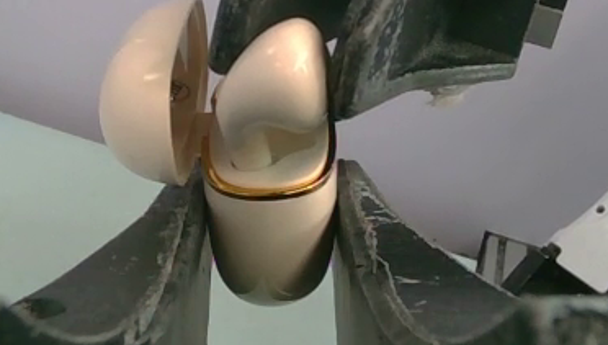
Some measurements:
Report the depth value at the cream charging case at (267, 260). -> 12.0 cm.
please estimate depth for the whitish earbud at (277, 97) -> 9.7 cm, roughly.
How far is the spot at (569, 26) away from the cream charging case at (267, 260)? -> Looks like 63.5 cm.
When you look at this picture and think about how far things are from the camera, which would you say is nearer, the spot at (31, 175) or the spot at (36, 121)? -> The spot at (31, 175) is nearer the lens.
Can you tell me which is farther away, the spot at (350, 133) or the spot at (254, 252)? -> I think the spot at (350, 133).
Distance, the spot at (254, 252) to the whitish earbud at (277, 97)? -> Roughly 3.3 cm.
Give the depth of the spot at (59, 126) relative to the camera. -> Depth: 89.2 cm.
